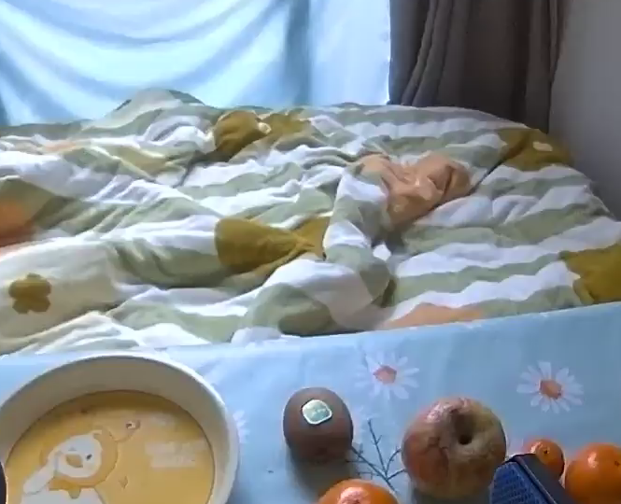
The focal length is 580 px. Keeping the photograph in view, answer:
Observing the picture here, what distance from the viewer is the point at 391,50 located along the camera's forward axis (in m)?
1.54

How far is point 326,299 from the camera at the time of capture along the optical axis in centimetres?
73.5

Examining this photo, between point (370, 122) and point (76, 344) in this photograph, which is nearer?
point (76, 344)

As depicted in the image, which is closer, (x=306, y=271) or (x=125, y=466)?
(x=125, y=466)

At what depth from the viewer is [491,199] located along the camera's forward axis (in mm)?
1066

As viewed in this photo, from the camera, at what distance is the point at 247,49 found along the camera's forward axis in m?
1.56

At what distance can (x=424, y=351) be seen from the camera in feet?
1.63

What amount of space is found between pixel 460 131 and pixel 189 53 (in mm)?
775

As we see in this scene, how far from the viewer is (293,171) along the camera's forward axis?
1.14m

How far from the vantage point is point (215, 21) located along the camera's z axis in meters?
1.51

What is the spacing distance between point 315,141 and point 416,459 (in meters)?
0.94

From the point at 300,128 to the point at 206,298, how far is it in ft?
1.80

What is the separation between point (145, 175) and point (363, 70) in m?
0.87

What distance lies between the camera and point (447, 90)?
154.8cm

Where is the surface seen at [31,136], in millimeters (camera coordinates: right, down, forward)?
(-686, -298, 1296)

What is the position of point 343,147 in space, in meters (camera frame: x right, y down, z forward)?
(0.071, -0.221, 1.212)

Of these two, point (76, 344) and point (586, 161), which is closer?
point (76, 344)
